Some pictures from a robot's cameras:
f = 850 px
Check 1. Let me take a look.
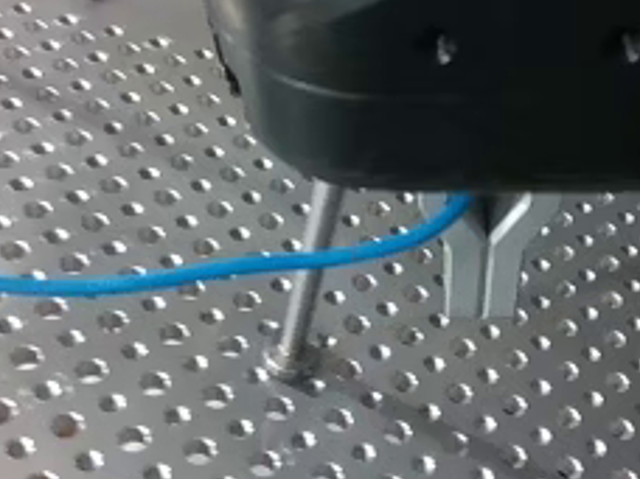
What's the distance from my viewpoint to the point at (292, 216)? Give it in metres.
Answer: 0.337 meters
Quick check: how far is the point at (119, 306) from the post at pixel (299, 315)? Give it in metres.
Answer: 0.066 meters
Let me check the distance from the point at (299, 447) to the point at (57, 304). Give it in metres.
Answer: 0.094 meters
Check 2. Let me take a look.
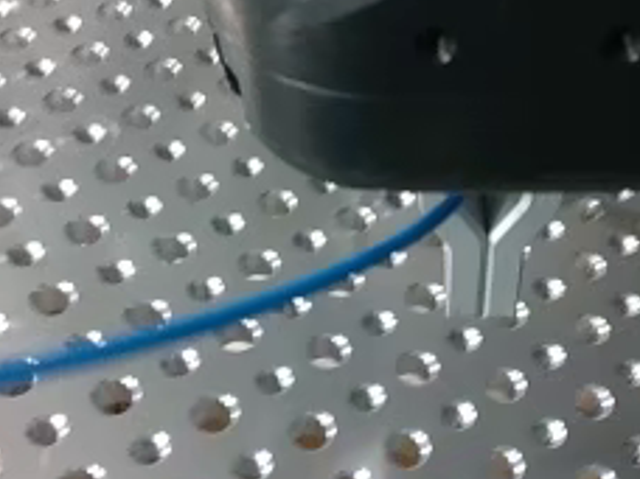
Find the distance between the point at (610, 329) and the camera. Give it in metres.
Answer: 0.199 meters
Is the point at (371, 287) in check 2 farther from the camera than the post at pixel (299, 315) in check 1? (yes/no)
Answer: no
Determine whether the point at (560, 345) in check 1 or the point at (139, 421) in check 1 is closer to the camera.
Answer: the point at (139, 421) in check 1
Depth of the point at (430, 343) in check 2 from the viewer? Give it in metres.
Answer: 0.193 meters
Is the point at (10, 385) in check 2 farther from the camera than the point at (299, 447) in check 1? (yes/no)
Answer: no
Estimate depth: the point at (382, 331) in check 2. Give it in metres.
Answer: 0.196 meters
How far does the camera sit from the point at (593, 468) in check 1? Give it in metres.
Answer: 0.281 meters
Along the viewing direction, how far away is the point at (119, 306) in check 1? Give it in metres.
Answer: 0.298 meters
